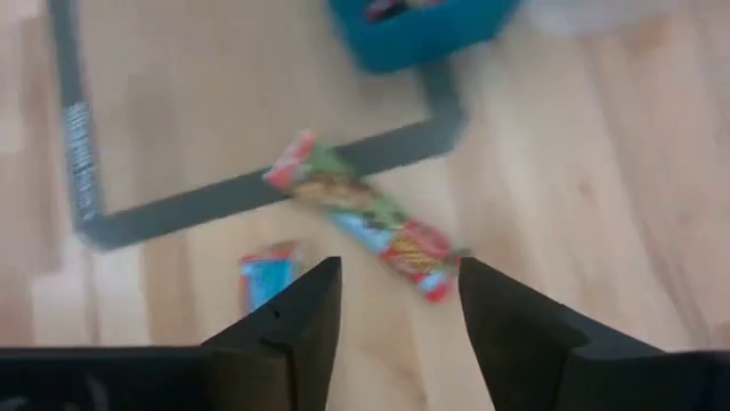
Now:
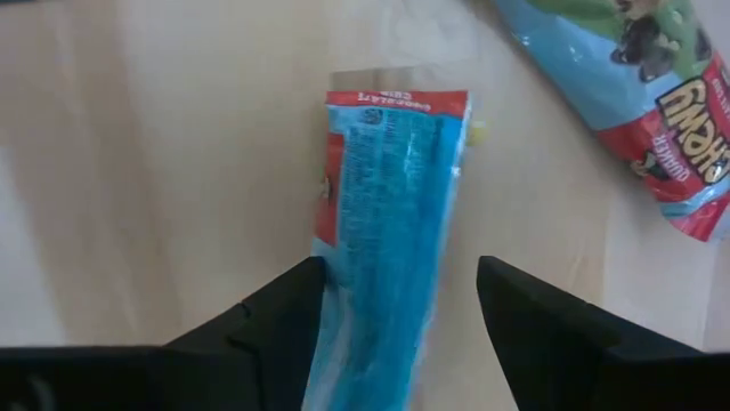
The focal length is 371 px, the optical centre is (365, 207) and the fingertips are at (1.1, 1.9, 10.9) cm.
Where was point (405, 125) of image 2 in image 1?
[271, 264]
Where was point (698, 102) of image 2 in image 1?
[405, 240]
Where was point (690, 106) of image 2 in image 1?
[403, 242]
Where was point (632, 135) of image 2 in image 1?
[385, 257]
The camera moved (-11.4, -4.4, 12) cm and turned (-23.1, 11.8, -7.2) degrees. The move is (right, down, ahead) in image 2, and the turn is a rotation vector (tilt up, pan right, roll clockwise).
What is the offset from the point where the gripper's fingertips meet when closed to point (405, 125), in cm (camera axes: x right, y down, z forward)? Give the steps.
Same point in image 1: (271, 264)
Lens distortion: small
Corrected for the turn = (271, 264) rotated by (23.1, -11.8, 7.2) degrees = (182, 91)
Disparity in x = 182 − 405 = -223 px
Pixels from centre = 182 − 365 = -183 px
Depth = (focal length × move right − pixels from centre × move ahead) / disparity = (371 × (-11.4) − (-183) × 12) / (-223) = (-4229.4 − (-2196)) / (-223) = -2033.4 / (-223) = 9.1 cm
Right of the camera = (x − centre x) × depth / focal length = (405 − 365) × 9.1 / 371 = 1.0 cm
Down from the camera = (y − centre y) × depth / focal length = (125 − 207) × 9.1 / 371 = -2.0 cm
Offset = (right, down, depth) − fingertips = (1.0, -2.0, 9.1) − (1.1, 1.9, 10.9) = (-0.1, -3.9, -1.8) cm
If I closed now, would that point be between the fingertips? no
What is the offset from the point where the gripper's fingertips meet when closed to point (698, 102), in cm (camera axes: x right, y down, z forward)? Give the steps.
Same point in image 1: (405, 240)
Lens distortion: small
Corrected for the turn = (405, 240) rotated by (23.1, -11.8, 7.2) degrees = (333, 86)
Disparity in x = 333 − 698 = -365 px
Pixels from centre = 333 − 365 = -32 px
Depth = (focal length × move right − pixels from centre × move ahead) / disparity = (371 × (-11.4) − (-32) × 12) / (-365) = (-4229.4 − (-384)) / (-365) = -3845.4 / (-365) = 10.5 cm
Right of the camera ≈ 9.6 cm
Down from the camera ≈ -3.0 cm
Offset = (right, down, depth) − fingertips = (9.6, -3.0, 10.5) − (1.1, 1.9, 10.9) = (8.5, -4.9, -0.4) cm
If I closed now, would that point be between the fingertips? no
